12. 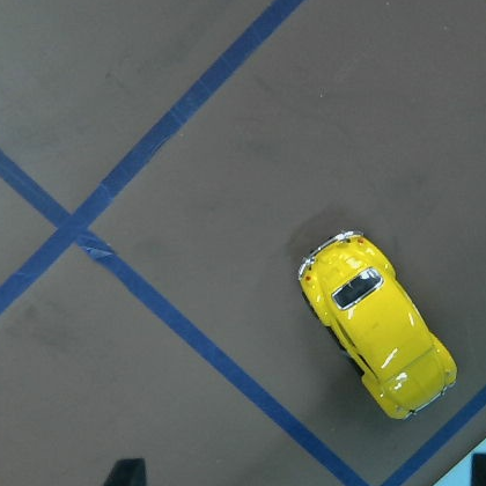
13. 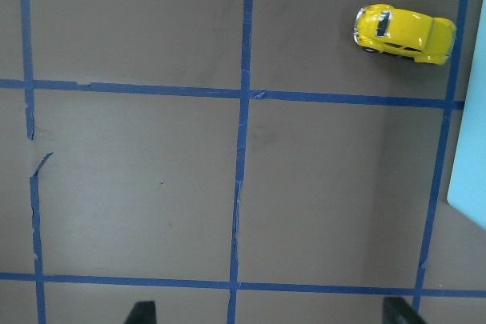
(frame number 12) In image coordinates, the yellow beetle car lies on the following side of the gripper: right.
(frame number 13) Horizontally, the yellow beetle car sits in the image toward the right.
